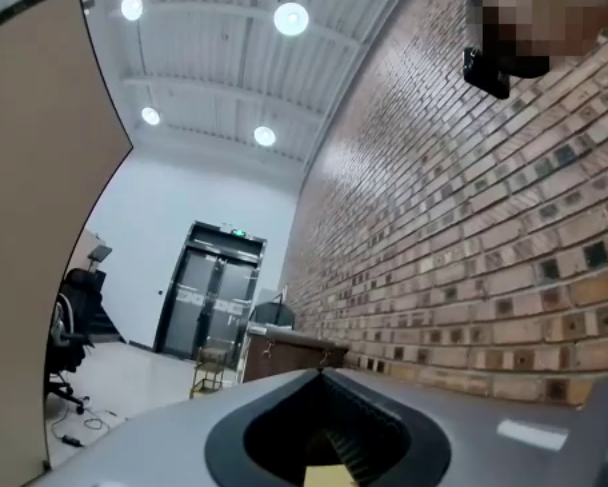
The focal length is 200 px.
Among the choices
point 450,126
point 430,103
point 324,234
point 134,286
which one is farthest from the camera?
point 134,286

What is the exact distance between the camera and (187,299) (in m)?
4.05

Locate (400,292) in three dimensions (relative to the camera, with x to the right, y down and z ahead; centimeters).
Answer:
(36.8, 18.1, 69.7)

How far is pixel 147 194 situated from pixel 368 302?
578.7 cm

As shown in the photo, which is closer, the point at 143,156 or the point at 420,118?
the point at 420,118

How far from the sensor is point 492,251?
39.5 cm

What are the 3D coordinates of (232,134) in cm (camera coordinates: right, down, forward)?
(-200.6, -312.4, 535.1)

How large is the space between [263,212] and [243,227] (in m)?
0.66

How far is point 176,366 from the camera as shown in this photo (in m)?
3.02

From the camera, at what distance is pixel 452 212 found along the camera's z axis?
56.3 centimetres

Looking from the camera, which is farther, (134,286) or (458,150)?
(134,286)

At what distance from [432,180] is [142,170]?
6472 millimetres

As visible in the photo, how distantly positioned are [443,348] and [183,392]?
9.721ft

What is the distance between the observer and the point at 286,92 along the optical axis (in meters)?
4.17

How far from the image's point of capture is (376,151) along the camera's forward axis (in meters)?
1.33

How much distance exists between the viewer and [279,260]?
4885 mm

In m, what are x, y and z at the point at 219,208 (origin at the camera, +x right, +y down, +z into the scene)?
(-2.110, -0.900, 4.905)

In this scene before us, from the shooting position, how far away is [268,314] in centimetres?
212.3

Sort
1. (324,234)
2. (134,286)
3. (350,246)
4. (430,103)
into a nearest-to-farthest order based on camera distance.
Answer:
(430,103), (350,246), (324,234), (134,286)

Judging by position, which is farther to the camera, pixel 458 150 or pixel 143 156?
pixel 143 156

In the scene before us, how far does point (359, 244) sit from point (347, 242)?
20.6 cm

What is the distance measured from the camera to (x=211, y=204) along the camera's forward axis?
4.88m

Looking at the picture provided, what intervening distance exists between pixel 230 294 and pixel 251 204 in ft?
7.64
